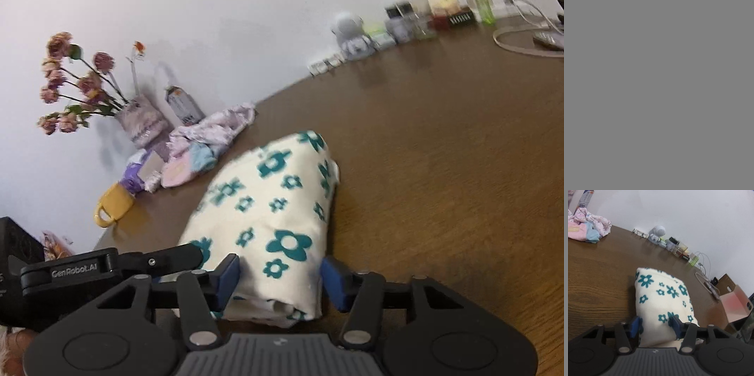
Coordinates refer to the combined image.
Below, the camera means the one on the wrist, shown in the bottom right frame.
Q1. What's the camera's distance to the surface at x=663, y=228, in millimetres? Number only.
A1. 657

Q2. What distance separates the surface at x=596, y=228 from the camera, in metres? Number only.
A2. 0.305

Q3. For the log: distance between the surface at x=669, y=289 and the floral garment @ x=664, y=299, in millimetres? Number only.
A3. 26

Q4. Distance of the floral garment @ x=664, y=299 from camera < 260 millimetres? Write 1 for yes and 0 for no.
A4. 1

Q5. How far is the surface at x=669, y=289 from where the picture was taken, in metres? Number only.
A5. 0.198

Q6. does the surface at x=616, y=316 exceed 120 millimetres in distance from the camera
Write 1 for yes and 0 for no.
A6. 1

